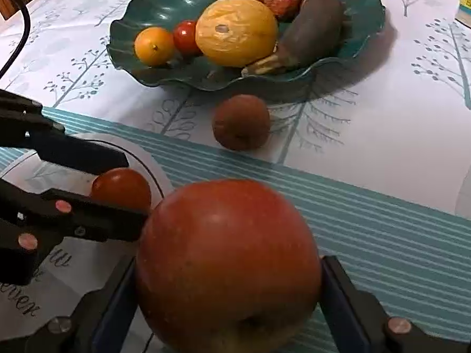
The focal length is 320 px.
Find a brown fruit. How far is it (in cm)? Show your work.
Position in the image: (241, 118)
Opposite edges: (212, 122), (270, 122)
Apparent span = 270 − 212 = 58 px
Physical span ≈ 3.1 cm
Distance = focal length × physical span ÷ apparent span = 320 × 3.1 ÷ 58 = 17.1 cm
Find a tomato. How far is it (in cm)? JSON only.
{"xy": [123, 187], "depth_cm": 15.5}
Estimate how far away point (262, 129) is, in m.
0.168
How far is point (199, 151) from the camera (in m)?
0.191
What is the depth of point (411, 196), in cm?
14.8
